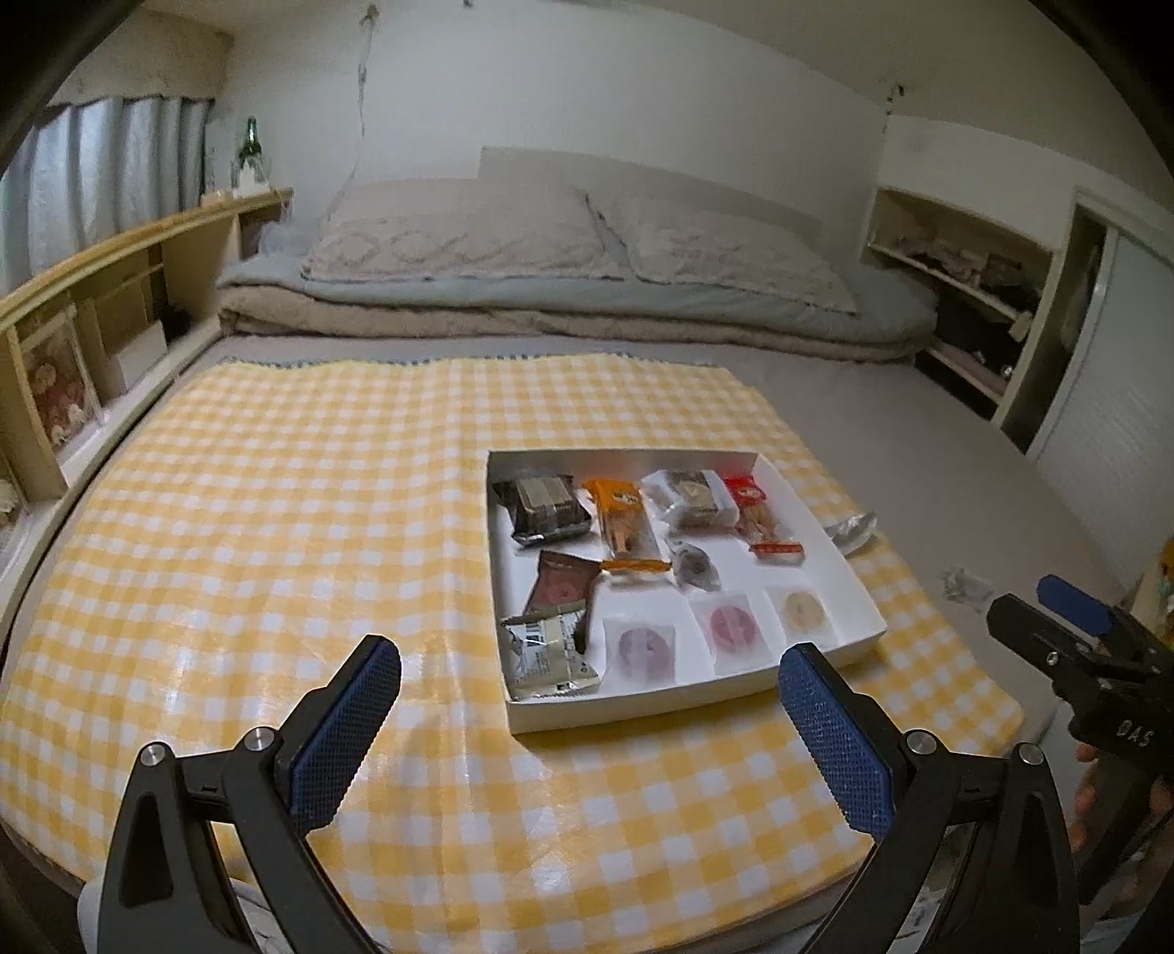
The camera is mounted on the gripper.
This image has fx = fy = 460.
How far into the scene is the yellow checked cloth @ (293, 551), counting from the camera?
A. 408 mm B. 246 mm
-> A.
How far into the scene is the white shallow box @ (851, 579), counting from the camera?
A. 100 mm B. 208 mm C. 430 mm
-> C.
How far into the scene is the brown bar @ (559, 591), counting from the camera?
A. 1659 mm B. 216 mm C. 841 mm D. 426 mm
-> D.
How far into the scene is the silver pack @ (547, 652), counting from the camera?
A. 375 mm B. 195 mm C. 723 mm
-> A.
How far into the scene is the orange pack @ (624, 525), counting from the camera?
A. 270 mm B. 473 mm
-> B.
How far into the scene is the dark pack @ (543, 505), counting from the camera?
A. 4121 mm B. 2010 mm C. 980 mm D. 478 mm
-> D.
